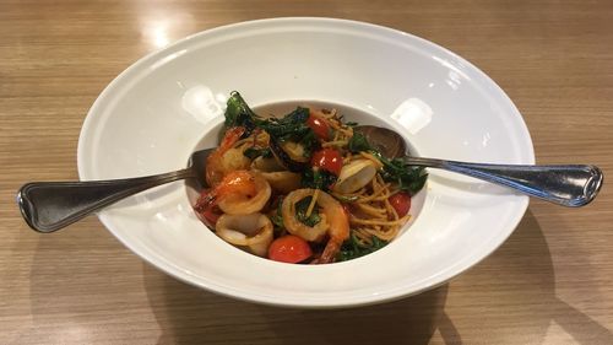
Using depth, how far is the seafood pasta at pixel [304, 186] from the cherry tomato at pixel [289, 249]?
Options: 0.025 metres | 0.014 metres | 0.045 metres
0.045 metres
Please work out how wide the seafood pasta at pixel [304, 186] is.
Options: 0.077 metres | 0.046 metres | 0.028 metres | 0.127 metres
0.127 metres
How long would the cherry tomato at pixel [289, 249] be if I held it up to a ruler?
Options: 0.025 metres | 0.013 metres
0.025 metres
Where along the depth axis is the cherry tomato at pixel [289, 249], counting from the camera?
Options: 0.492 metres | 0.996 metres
0.492 metres
